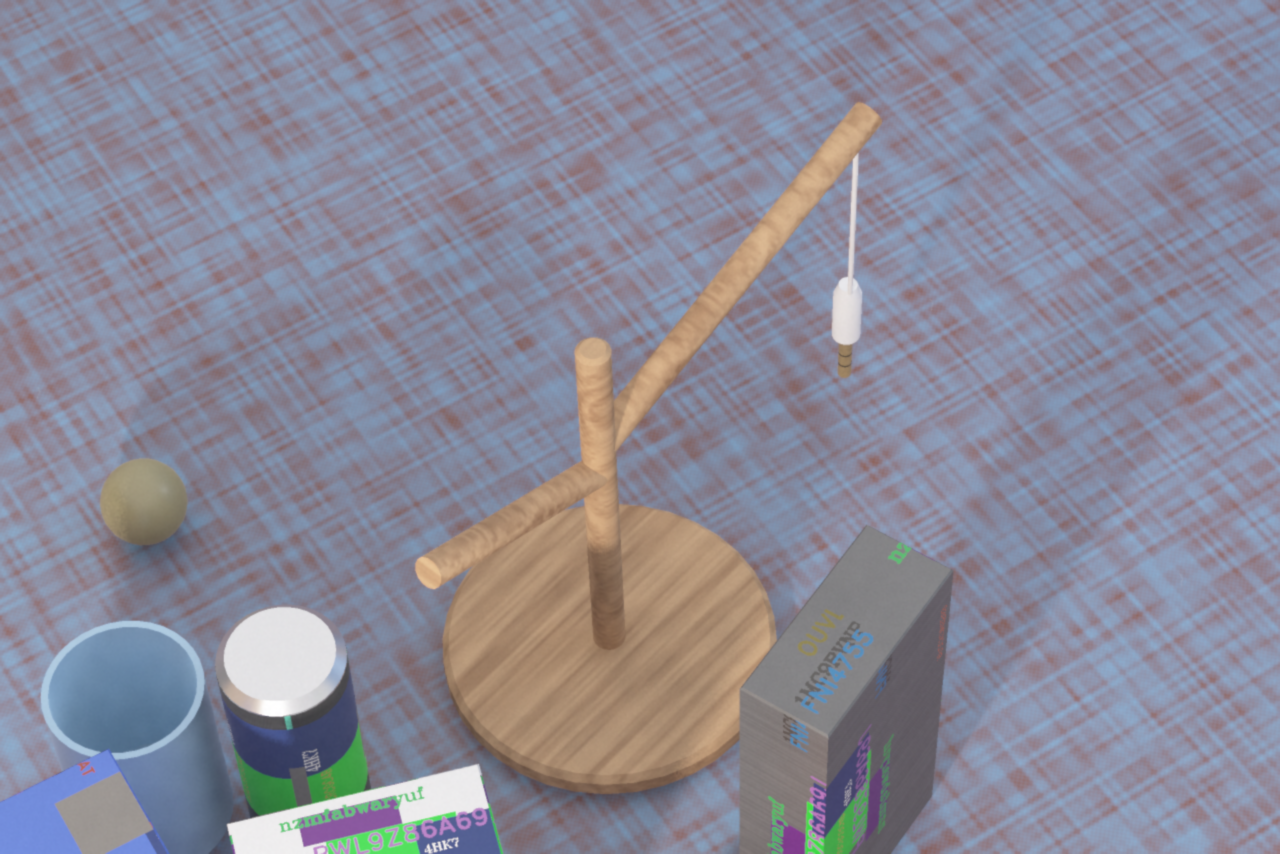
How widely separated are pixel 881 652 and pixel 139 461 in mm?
405

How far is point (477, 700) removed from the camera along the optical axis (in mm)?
1423

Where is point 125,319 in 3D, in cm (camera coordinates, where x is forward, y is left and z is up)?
(157.5, 25.1, 5.2)

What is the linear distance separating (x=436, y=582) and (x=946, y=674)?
0.925 feet

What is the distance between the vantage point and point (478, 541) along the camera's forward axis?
4.201ft

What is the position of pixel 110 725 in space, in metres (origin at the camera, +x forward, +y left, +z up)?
(1.403, 0.230, -0.130)

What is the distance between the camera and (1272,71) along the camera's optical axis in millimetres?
1655

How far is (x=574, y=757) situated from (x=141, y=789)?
191 millimetres

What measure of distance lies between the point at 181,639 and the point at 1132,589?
0.432m

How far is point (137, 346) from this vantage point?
1565 mm

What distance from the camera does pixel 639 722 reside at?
141.4 centimetres

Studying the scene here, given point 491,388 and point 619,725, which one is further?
point 491,388

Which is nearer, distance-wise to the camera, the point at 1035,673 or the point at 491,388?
the point at 1035,673

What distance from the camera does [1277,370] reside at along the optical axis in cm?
154.0

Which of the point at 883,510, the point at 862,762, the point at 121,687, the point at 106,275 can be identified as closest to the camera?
the point at 862,762

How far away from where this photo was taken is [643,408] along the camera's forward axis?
4.353 feet

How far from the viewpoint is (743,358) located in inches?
61.09
